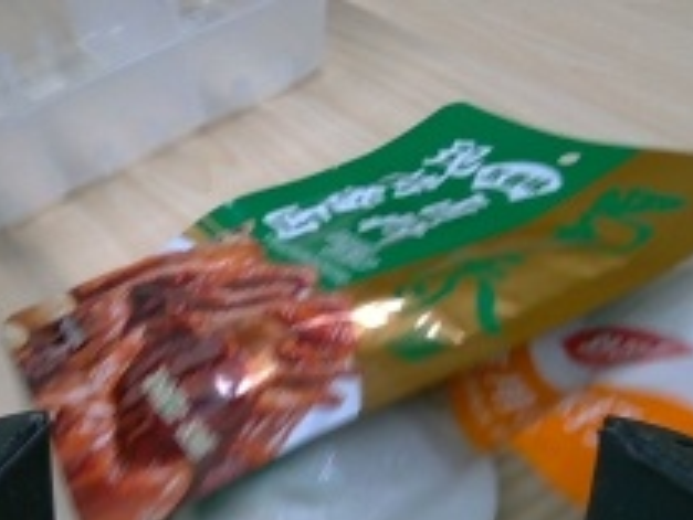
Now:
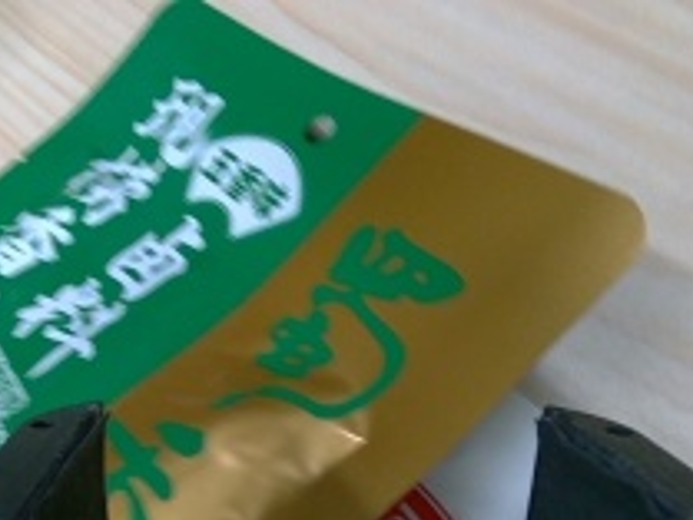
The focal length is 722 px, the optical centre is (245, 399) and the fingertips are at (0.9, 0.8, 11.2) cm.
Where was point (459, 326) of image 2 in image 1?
[686, 217]
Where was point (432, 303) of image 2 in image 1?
[666, 210]
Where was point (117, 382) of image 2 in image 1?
[443, 247]
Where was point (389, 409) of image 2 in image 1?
[642, 250]
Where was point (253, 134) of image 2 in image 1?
[518, 161]
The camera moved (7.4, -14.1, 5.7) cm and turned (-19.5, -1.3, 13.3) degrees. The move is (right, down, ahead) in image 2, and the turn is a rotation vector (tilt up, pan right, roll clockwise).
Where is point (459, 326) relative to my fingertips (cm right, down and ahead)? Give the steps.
Same point in image 1: (686, 217)
Lens distortion: small
Without the rotation = (686, 217) rotated by (19.5, 1.3, -13.3) degrees = (701, -215)
Parallax in y = -215 - 326 = -541 px
Pixels from centre = -215 - 399 = -614 px
Depth = (focal length · move down - pixels from centre · move ahead) / parallax = (722 · (-14.1) - (-614) · 5.7) / (-541) = (-10180.2 - (-3499.8)) / (-541) = -6680.4 / (-541) = 12.3 cm
Right of the camera = (x - centre x) · depth / focal length = (459 - 245) · 12.3 / 722 = 3.6 cm
Down from the camera = (y - centre y) · depth / focal length = (326 - 399) · 12.3 / 722 = -1.2 cm
From the fingertips = (right, down, depth) - fingertips = (3.6, -1.2, 12.3) - (0.9, 0.8, 11.2) = (2.7, -2.0, 1.1) cm
Between the fingers? no
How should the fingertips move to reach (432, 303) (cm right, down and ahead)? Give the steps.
Same point in image 1: (666, 210)
Lens distortion: small
Without the rotation = (666, 210) rotated by (19.5, 1.3, -13.3) degrees = (676, -219)
Parallax in y = -219 - 303 = -522 px
Pixels from centre = -219 - 399 = -618 px
Depth = (focal length · move down - pixels from centre · move ahead) / parallax = (722 · (-14.1) - (-618) · 5.7) / (-522) = (-10180.2 - (-3522.6)) / (-522) = -6657.6 / (-522) = 12.8 cm
Right of the camera = (x - centre x) · depth / focal length = (432 - 245) · 12.8 / 722 = 3.3 cm
Down from the camera = (y - centre y) · depth / focal length = (303 - 399) · 12.8 / 722 = -1.7 cm
From the fingertips = (right, down, depth) - fingertips = (3.3, -1.7, 12.8) - (0.9, 0.8, 11.2) = (2.4, -2.5, 1.6) cm
Between the fingers? no
